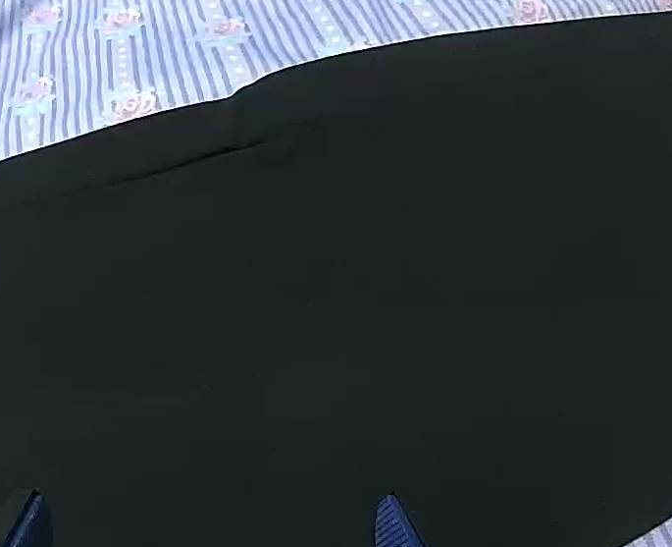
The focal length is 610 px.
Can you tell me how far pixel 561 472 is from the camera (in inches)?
6.35

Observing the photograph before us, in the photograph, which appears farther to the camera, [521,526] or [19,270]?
[19,270]

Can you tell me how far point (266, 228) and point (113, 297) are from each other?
0.06m

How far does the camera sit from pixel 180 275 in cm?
19.6

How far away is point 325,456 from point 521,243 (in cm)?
9.8

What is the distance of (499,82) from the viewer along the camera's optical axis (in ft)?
0.80

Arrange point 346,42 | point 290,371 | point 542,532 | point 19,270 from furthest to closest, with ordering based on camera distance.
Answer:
point 346,42, point 19,270, point 290,371, point 542,532

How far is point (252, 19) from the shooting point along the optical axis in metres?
0.29

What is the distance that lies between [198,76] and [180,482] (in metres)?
0.18

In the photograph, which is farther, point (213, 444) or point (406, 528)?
point (213, 444)

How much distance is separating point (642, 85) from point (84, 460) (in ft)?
0.90

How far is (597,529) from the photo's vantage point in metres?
0.15

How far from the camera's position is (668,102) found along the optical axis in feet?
0.79

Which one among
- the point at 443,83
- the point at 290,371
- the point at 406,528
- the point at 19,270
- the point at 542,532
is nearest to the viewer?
the point at 406,528

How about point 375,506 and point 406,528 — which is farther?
point 375,506

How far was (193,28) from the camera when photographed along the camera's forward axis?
0.28 m

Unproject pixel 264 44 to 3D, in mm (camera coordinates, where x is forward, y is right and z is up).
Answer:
(273, -30, 110)

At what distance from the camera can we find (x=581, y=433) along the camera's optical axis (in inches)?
6.57

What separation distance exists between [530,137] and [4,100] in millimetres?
252

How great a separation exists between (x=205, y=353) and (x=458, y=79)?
155 mm

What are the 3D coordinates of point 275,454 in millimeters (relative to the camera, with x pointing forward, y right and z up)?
(165, -17, -51)

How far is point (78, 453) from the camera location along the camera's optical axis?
0.537 ft

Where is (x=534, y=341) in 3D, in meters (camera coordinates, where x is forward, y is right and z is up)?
(0.182, 0.063, -0.020)
